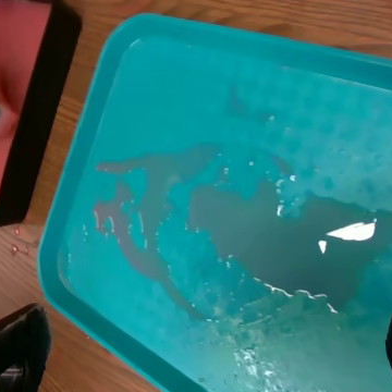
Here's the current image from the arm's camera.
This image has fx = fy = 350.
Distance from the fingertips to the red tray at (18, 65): 44 cm.
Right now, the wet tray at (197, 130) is 24 cm from the gripper tips.
